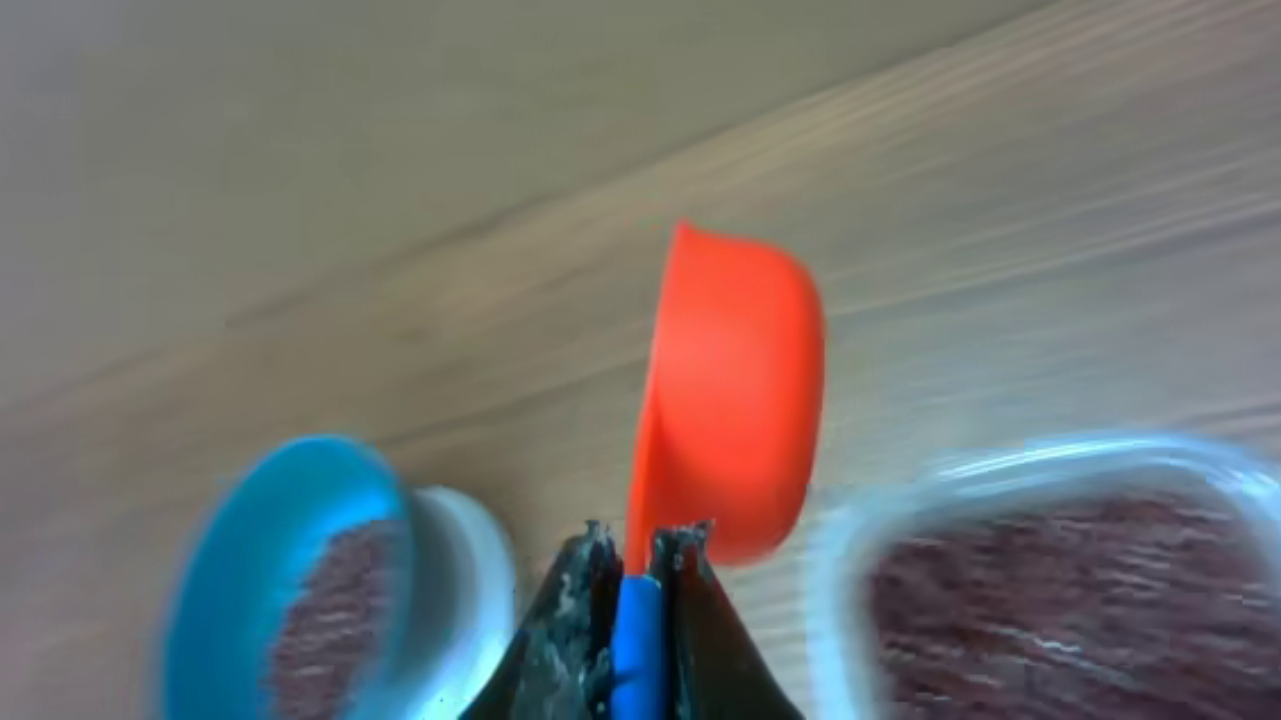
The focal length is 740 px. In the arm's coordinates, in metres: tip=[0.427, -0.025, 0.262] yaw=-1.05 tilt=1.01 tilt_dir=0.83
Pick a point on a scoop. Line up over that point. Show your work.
Scoop: at (727, 394)
Spot straight below the gripper: (926, 669)
Offset right in the picture ≈ 0.008 m (measured in the arm's xy plane; from this camera angle, the point appears left of the landing spot)
Offset up in the picture ≈ 0.028 m
Picture right, in the arm's axes = (cos(yaw), sin(yaw)) = (cos(-1.05), sin(-1.05)) = (0.498, -0.867)
Picture up, in the arm's axes = (-sin(yaw), cos(yaw)) = (0.867, 0.498)
Move = offset right × picture right + offset up × picture up = 0.008 × (0.498, -0.867) + 0.028 × (0.867, 0.498) = (0.028, 0.007) m
Goal = tip + move = (0.427, -0.025) + (0.028, 0.007) = (0.455, -0.018) m
Length of the move = √(0.028² + 0.007²) = 0.029 m
Lined up to begin with (within 0.02 m)? 0.029 ≥ 0.02, so no
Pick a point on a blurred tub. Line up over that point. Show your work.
Blurred tub: at (1025, 469)
Spot straight below the gripper: (926, 669)
Offset right in the picture ≈ 0.051 m
Offset up in the picture ≈ 0.062 m
Picture right, in the arm's axes = (cos(yaw), sin(yaw)) = (cos(-1.05), sin(-1.05)) = (0.498, -0.867)
Picture up, in the arm's axes = (-sin(yaw), cos(yaw)) = (0.867, 0.498)
Move = offset right × picture right + offset up × picture up = 0.051 × (0.498, -0.867) + 0.062 × (0.867, 0.498) = (0.079, -0.013) m
Goal = tip + move = (0.427, -0.025) + (0.079, -0.013) = (0.506, -0.038) m
Length of the move = √(0.079² + (-0.013)²) = 0.080 m
Lined up to begin with (within 0.02 m)? 0.080 ≥ 0.02, so no
